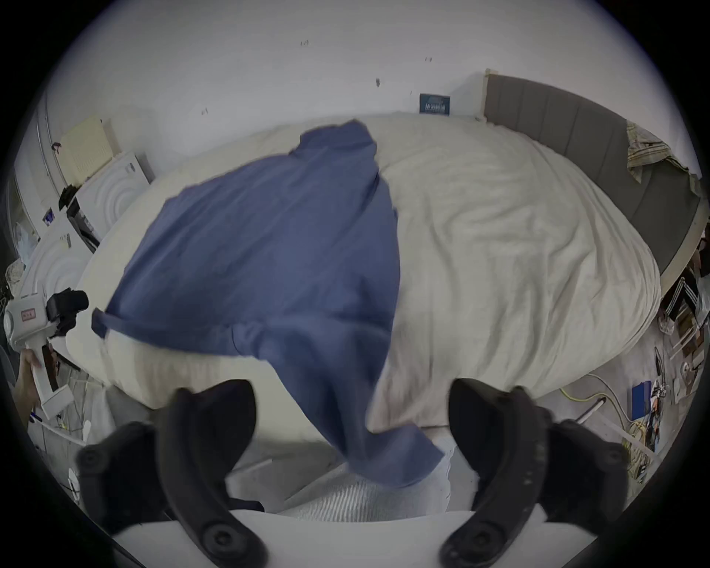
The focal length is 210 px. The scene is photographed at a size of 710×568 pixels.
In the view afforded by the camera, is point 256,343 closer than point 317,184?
Yes

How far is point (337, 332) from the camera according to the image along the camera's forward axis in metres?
0.18

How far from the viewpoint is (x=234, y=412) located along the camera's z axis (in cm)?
6.7

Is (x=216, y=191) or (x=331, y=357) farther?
(x=216, y=191)

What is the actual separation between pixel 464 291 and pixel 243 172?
514 mm

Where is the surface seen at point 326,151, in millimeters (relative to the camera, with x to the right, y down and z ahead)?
(-63, -294, 401)

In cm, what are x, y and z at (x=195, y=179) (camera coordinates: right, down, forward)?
(-52.6, -34.6, 50.1)

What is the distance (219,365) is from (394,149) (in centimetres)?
51.4

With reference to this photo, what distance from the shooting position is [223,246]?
0.892 ft

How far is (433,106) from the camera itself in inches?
31.86

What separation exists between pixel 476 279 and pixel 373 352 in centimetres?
13.5

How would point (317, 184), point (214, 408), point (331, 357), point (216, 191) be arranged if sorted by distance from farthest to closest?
point (216, 191)
point (317, 184)
point (331, 357)
point (214, 408)

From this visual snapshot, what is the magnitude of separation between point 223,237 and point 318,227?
161 mm

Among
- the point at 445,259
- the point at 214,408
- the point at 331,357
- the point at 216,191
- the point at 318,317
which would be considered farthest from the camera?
the point at 216,191

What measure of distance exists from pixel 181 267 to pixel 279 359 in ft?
0.80

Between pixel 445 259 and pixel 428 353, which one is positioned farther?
pixel 445 259

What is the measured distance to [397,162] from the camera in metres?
0.37

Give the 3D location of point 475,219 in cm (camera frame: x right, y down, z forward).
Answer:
(16.8, -9.2, 25.5)

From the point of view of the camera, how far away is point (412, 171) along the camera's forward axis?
342 mm

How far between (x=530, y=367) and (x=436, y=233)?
188mm

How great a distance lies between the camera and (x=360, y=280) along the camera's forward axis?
0.687 feet

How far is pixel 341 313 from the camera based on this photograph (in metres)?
0.19

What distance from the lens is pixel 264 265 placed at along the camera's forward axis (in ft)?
0.79
